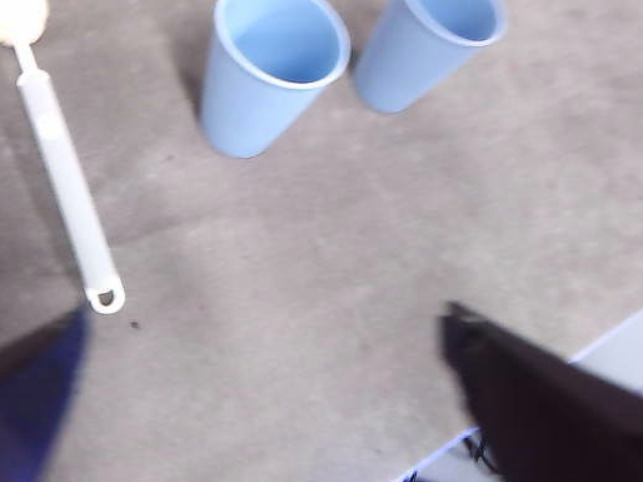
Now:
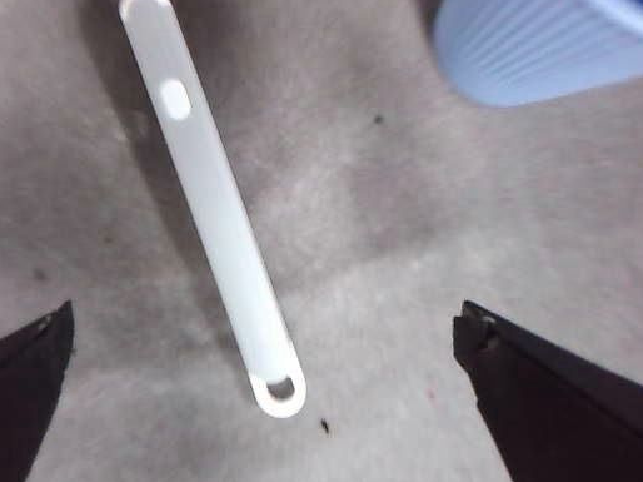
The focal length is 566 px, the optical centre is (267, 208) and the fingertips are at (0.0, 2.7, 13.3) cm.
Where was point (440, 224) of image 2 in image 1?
[206, 214]
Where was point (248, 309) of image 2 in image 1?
[87, 246]
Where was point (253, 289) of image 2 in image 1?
[92, 234]
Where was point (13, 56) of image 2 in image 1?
out of view
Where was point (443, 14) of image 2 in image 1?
[202, 103]
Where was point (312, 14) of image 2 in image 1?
[132, 102]
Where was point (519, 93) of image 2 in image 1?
[243, 144]
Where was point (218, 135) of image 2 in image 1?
[73, 152]
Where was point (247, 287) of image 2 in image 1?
[88, 232]
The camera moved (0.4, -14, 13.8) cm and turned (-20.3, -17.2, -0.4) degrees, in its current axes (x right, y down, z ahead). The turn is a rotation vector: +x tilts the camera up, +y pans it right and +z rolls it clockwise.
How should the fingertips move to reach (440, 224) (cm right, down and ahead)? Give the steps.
Same point in image 1: (206, 214)
Lens distortion: small
With the camera's turn undone = (206, 214) rotated by (20.3, 17.2, 0.4) degrees = (382, 3)
Parallax in y = 3 - 224 = -221 px
Pixels from centre = 3 - 208 = -205 px
Depth = (focal length · move down - pixels from centre · move ahead) / parallax = (566 · (-14) - (-205) · 13.8) / (-221) = (-7924 - (-2829)) / (-221) = -5095 / (-221) = 23.1 cm
Right of the camera = (x - centre x) · depth / focal length = (440 - 267) · 23.1 / 566 = 7.1 cm
Down from the camera = (y - centre y) · depth / focal length = (224 - 208) · 23.1 / 566 = 0.7 cm
From the fingertips = (right, down, depth) - fingertips = (7.1, 0.7, 23.1) - (0.0, 2.7, 13.3) = (7.1, -2.0, 9.8) cm
If I closed now, would that point be between the fingertips? no
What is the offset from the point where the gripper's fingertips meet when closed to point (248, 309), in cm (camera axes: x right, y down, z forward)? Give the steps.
Same point in image 1: (87, 246)
Lens distortion: small
With the camera's turn undone = (87, 246) rotated by (20.3, 17.2, 0.4) degrees = (261, 42)
Parallax in y = 42 - 309 = -267 px
Pixels from centre = 42 - 208 = -166 px
Depth = (focal length · move down - pixels from centre · move ahead) / parallax = (566 · (-14) - (-166) · 13.8) / (-267) = (-7924 - (-2290.8)) / (-267) = -5633.2 / (-267) = 21.1 cm
Right of the camera = (x - centre x) · depth / focal length = (248 - 267) · 21.1 / 566 = -0.7 cm
Down from the camera = (y - centre y) · depth / focal length = (309 - 208) · 21.1 / 566 = 3.8 cm
From the fingertips = (right, down, depth) - fingertips = (-0.7, 3.8, 21.1) - (0.0, 2.7, 13.3) = (-0.7, 1.1, 7.8) cm
If I closed now, would that point be between the fingertips? no
